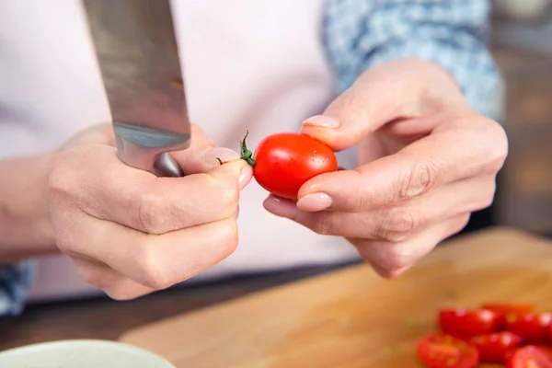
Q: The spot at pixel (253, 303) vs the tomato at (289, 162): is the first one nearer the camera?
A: No
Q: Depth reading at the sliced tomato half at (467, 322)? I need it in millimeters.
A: 461 mm
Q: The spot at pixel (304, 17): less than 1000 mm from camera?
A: Yes
